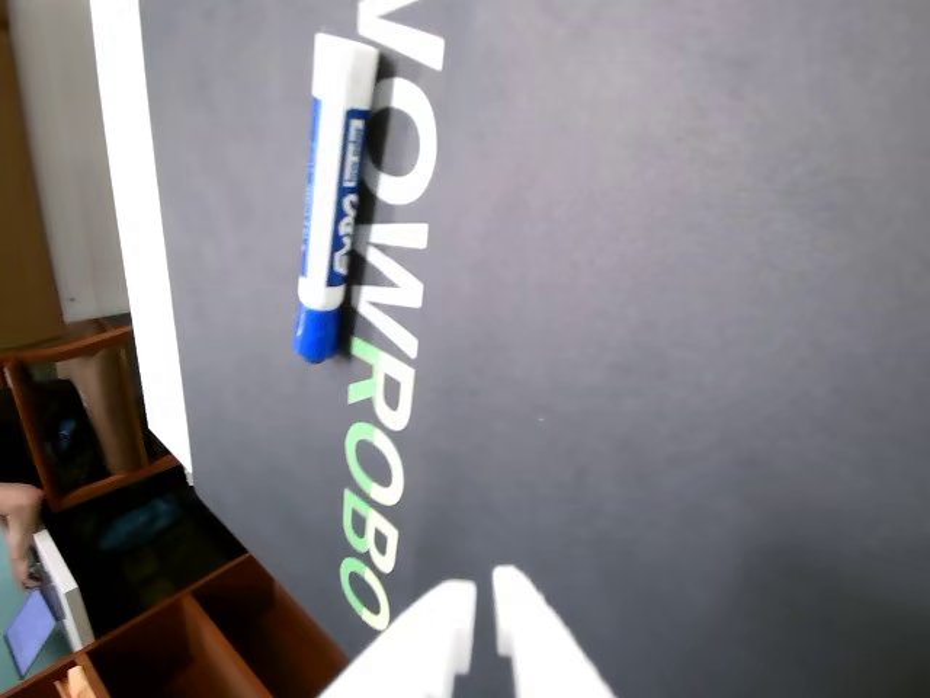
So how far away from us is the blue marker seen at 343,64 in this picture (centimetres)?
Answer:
15.3 centimetres
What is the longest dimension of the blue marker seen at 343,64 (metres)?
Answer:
0.113 metres
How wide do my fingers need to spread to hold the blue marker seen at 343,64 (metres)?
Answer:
0.018 metres
